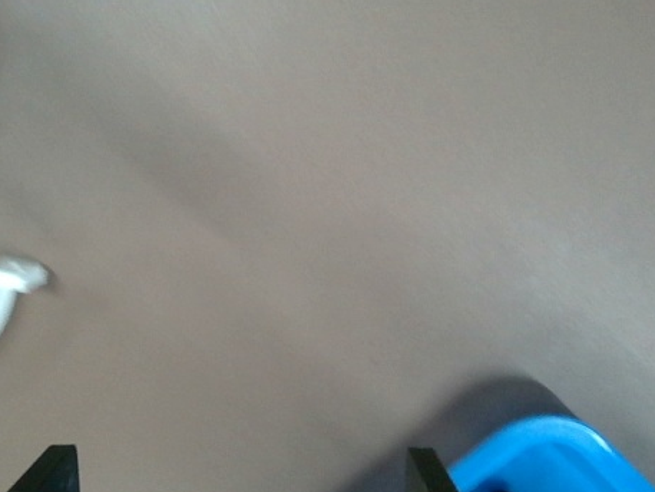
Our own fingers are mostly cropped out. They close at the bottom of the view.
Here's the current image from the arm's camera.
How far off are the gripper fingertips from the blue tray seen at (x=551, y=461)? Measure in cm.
23.1 cm
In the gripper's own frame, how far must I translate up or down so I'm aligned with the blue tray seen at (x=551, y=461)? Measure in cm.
6.2 cm down
